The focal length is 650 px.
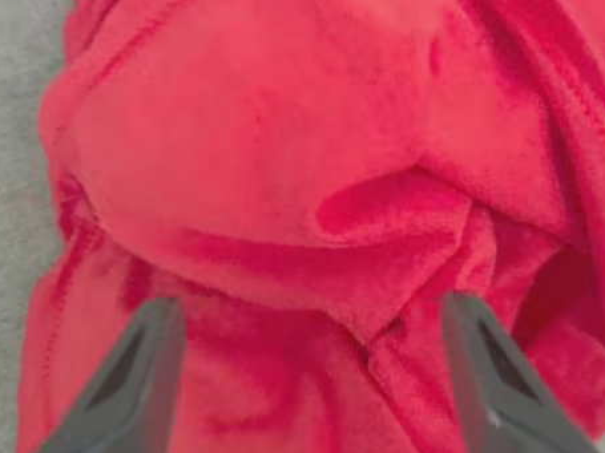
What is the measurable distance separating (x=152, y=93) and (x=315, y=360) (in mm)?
69

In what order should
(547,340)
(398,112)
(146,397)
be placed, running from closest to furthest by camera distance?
(146,397), (398,112), (547,340)

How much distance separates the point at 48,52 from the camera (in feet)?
0.68

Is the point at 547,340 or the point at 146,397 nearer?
the point at 146,397

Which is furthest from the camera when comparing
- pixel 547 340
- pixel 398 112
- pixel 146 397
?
pixel 547 340

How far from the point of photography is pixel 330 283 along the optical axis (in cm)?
13.6

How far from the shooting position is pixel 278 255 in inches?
5.39

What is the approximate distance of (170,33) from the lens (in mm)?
135

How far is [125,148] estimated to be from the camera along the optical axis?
13.7 centimetres

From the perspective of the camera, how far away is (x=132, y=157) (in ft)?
0.45

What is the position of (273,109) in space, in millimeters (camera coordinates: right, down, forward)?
(-6, -22, 125)

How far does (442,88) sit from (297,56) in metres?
0.03

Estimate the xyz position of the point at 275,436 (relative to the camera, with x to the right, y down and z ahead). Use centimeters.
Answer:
(-0.6, 4.8, 15.0)

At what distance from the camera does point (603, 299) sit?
148 mm

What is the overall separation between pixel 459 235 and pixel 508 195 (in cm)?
1.3

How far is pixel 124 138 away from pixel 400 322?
7.0 cm

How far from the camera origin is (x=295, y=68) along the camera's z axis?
12.3 cm

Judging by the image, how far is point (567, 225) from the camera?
0.467 ft

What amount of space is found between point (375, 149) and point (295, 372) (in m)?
0.06

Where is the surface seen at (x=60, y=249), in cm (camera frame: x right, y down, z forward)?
(-7.3, 0.7, 19.9)

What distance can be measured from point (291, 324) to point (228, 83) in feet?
0.19
